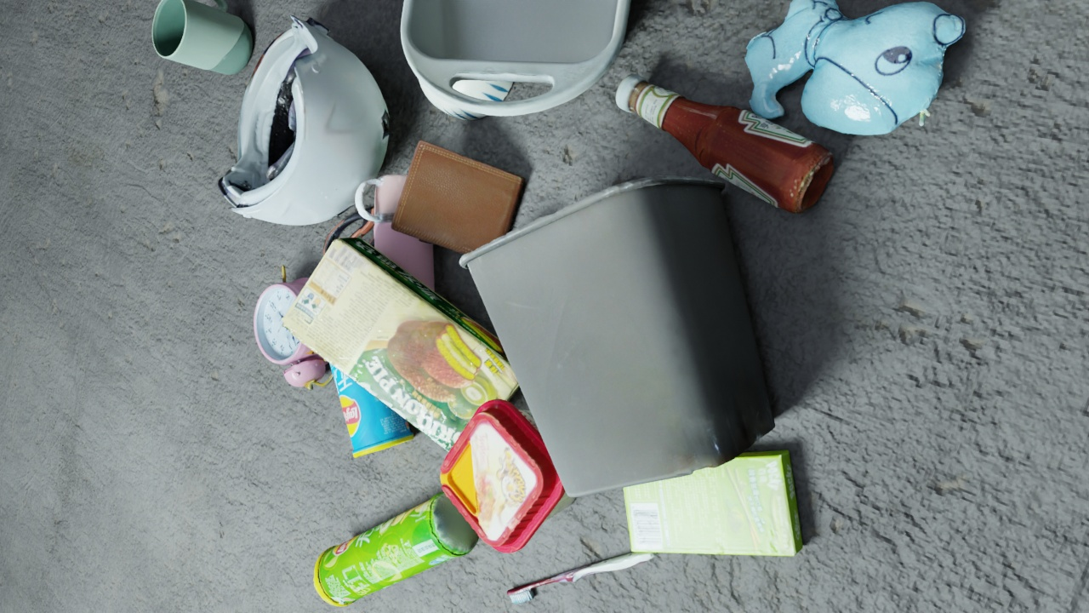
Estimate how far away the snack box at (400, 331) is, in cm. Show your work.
Edges: (322, 257), (509, 398)
True size parallel to the image plane ≈ 24.3 cm
Apparent size = √((509 − 322)² + (398 − 257)²) = 234 px
Focal length ≈ 780 px
Distance from the camera = focal length × true size / apparent size = 780 × 24.3 / 234 = 81.0 cm
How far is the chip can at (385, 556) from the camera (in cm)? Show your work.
Edges: (317, 591), (464, 518)
True size parallel to the image plane ≈ 18.6 cm
Apparent size = √((464 − 317)² + (591 − 518)²) = 164 px
Distance from the camera = focal length × true size / apparent size = 780 × 18.6 / 164 = 88.5 cm
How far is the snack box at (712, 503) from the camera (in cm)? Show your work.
Edges: (627, 522), (796, 501)
True size parallel to the image plane ≈ 15.3 cm
Apparent size = √((796 − 627)² + (522 − 501)²) = 170 px
Distance from the camera = focal length × true size / apparent size = 780 × 15.3 / 170 = 70.2 cm
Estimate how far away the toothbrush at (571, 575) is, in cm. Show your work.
Edges: (508, 598), (652, 554)
True size parallel to the image plane ≈ 15.1 cm
Apparent size = √((652 − 508)² + (598 − 554)²) = 151 px
Distance from the camera = focal length × true size / apparent size = 780 × 15.1 / 151 = 78.0 cm
